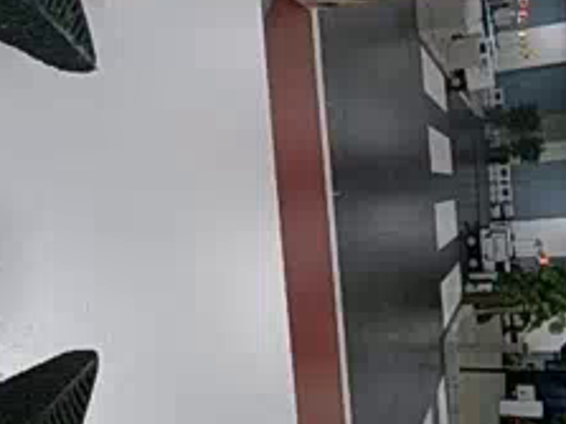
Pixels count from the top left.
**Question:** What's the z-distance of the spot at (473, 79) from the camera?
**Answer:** It's roughly 8797 millimeters from the lens.

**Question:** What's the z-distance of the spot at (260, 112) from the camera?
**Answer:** It's roughly 463 millimeters from the lens.

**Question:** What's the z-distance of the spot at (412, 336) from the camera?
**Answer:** It's roughly 4861 millimeters from the lens.

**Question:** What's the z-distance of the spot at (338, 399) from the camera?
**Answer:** It's roughly 3060 millimeters from the lens.

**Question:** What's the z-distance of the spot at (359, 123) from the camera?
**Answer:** It's roughly 3880 millimeters from the lens.

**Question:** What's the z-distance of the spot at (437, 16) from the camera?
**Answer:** It's roughly 6723 millimeters from the lens.

